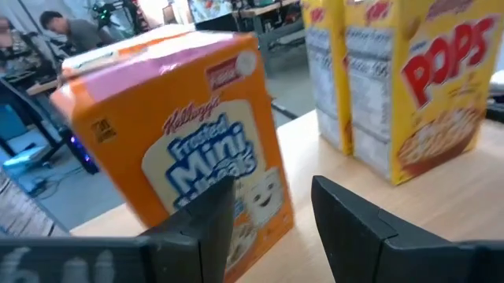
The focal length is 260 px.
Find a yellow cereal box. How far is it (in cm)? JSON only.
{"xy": [422, 43], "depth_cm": 12.9}
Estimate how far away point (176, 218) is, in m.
0.068
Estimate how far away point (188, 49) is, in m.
0.093
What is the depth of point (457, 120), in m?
0.161
